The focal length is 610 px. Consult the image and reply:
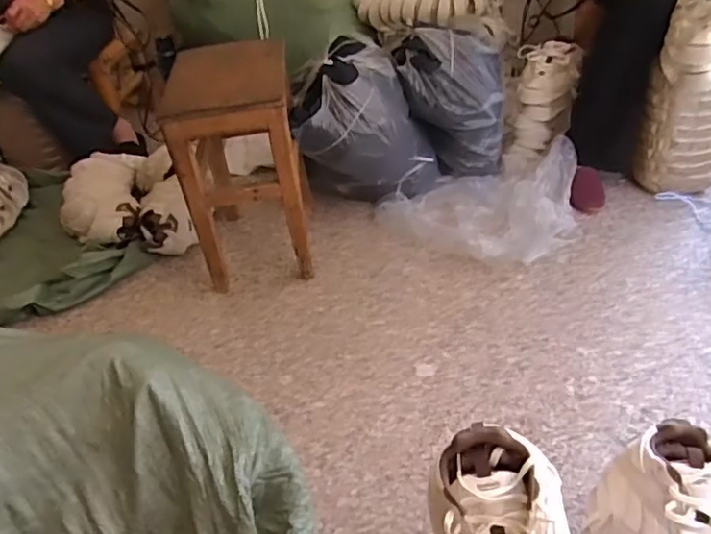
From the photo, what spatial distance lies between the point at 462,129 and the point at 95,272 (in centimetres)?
92.1

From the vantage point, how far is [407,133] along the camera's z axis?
4.704ft

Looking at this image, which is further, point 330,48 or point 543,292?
point 330,48

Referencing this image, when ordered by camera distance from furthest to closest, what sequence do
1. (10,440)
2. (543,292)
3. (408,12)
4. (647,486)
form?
(408,12), (543,292), (10,440), (647,486)

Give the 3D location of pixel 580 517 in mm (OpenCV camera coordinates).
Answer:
(313, 348, 842)

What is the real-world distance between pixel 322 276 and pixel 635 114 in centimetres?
86.2

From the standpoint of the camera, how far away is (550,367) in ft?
3.535

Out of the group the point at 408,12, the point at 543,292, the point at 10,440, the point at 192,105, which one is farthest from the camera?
the point at 408,12

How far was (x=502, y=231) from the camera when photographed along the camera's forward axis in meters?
1.390

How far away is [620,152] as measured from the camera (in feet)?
5.010

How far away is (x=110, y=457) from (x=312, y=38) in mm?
1399

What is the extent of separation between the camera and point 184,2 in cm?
185.5

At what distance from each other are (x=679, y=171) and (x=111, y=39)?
5.228ft

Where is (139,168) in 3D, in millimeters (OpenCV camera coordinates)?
(-551, -251, 1548)

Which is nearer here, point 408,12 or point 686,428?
point 686,428

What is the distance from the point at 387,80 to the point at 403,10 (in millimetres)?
485

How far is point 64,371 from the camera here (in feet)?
2.662

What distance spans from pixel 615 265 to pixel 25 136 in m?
1.490

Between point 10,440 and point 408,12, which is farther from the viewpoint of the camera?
point 408,12

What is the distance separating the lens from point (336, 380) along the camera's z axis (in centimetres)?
108.3

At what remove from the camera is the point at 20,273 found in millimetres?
1391

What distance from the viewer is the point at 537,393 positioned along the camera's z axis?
3.402 feet

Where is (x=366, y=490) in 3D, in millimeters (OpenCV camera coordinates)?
(17, 339, 919)
